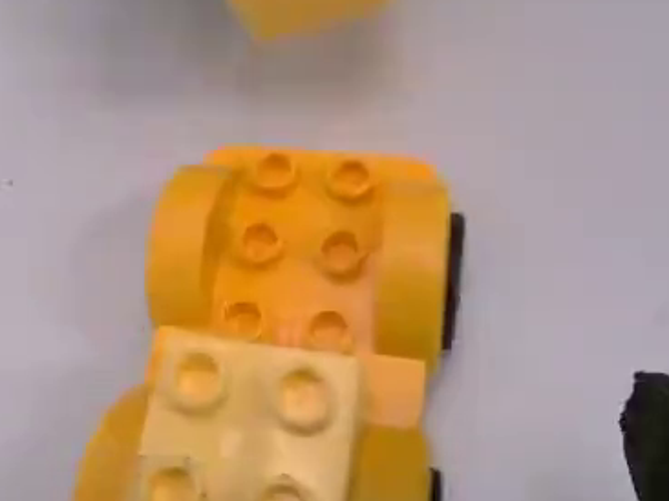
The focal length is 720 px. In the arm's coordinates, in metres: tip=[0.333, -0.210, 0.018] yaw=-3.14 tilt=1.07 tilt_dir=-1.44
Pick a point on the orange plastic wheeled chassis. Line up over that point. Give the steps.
Orange plastic wheeled chassis: pixel (298, 234)
Going straight down, the gripper lands at: (304, 443)
Gap right in the image ≈ -0.003 m
Gap up in the image ≈ 0.043 m
Image right, in the arm's axes = (cos(yaw), sin(yaw)) = (cos(-3.14), sin(-3.14)) = (-1.000, -0.002)
Image up, in the arm's axes = (-sin(yaw), cos(yaw)) = (0.002, -1.000)
Move = gap right × image right + gap up × image up = -0.003 × (-1.000, -0.002) + 0.043 × (0.002, -1.000) = (0.003, -0.043) m
Target = tip + move = (0.333, -0.210) + (0.003, -0.043) = (0.336, -0.253) m
Distance to move = √(0.003² + (-0.043)²) = 0.043 m
Lined up before the move (within 0.02 m)? 0.043 ≥ 0.02, so no
